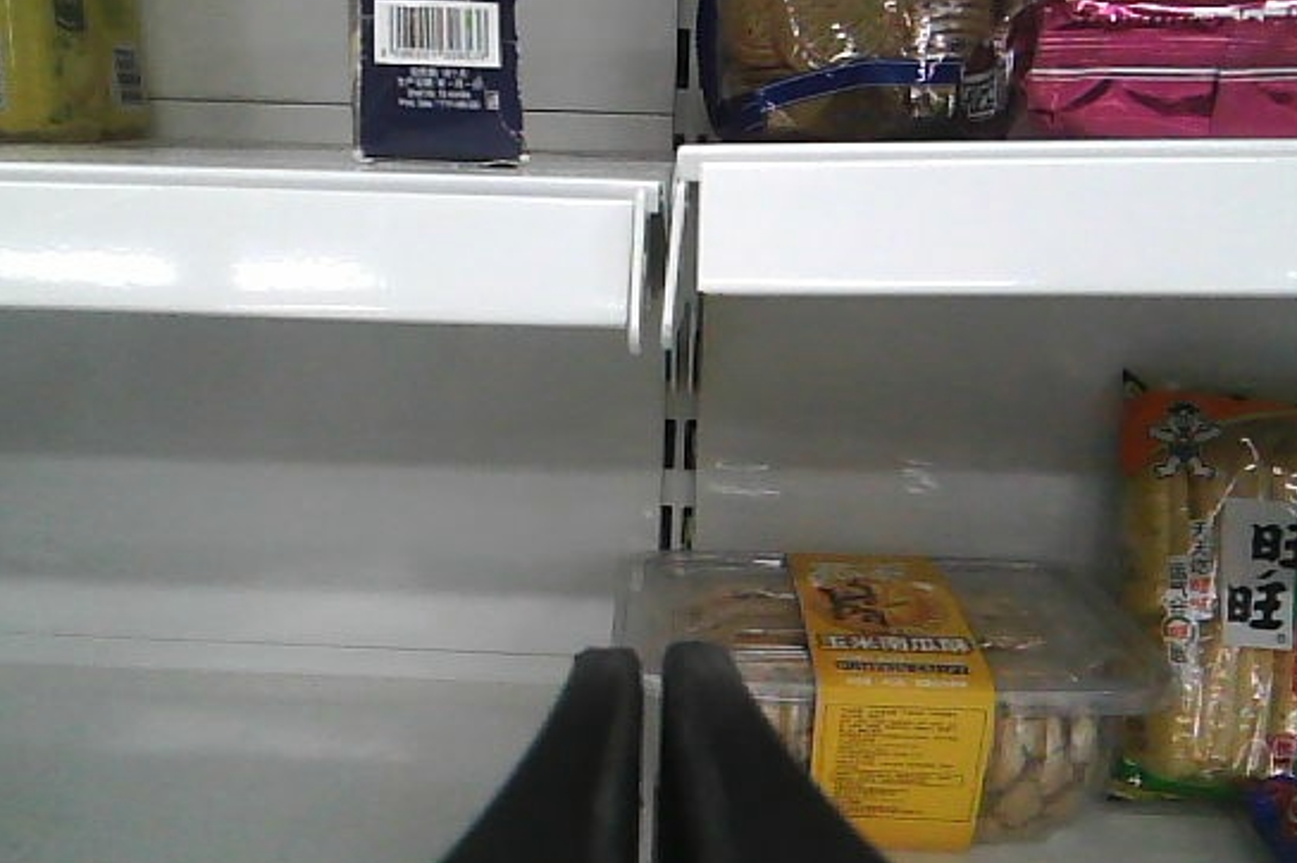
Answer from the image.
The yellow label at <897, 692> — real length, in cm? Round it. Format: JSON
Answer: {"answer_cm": 14}
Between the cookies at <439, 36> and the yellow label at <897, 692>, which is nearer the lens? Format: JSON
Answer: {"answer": "cookies"}
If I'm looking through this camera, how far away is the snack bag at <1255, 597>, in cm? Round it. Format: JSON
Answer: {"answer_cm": 55}
